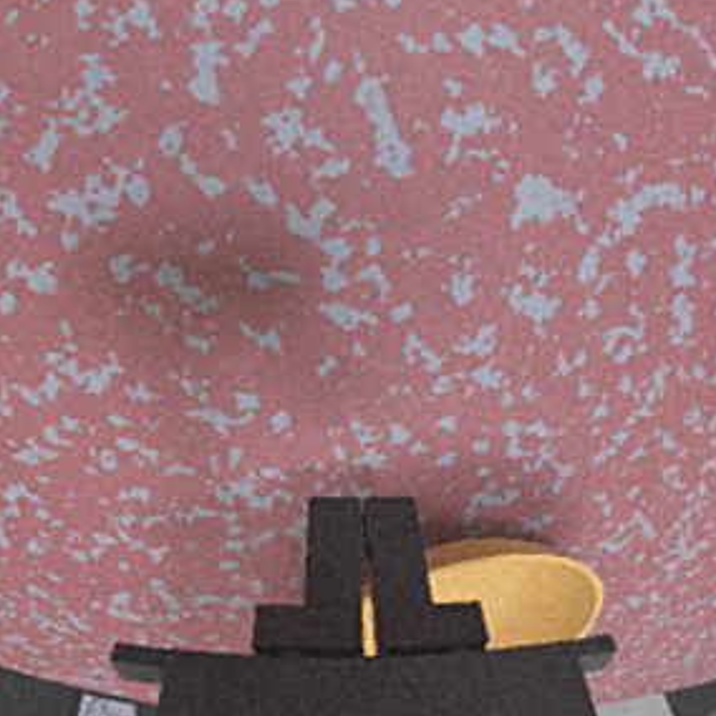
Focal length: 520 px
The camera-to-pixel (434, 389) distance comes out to seventeen centimetres.
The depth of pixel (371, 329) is fifteen centimetres.
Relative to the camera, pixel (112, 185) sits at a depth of twelve centimetres.
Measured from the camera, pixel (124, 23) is ten centimetres away.
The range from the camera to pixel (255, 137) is twelve centimetres.
